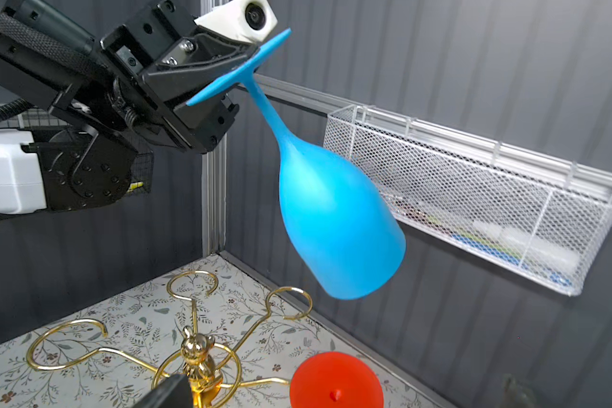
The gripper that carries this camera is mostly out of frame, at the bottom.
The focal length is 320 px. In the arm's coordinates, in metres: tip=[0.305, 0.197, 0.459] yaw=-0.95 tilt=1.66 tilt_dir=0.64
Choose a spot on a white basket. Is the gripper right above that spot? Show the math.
White basket: at (527, 223)
Going straight down, the gripper lands: below the image
Offset right in the image ≈ 0.243 m
Offset up in the image ≈ 0.299 m
Image right, in the arm's axes = (cos(yaw), sin(yaw)) = (cos(-0.95), sin(-0.95)) = (0.582, -0.813)
Image up, in the arm's axes = (-sin(yaw), cos(yaw)) = (0.813, 0.582)
Move = offset right × image right + offset up × image up = 0.243 × (0.582, -0.813) + 0.299 × (0.813, 0.582) = (0.385, -0.024) m
New position = tip + move = (0.305, 0.197) + (0.385, -0.024) = (0.690, 0.173) m
Length of the move = √(0.385² + (-0.024)²) = 0.386 m
Lined up (within 0.02 m)? 0.386 ≥ 0.02, so no
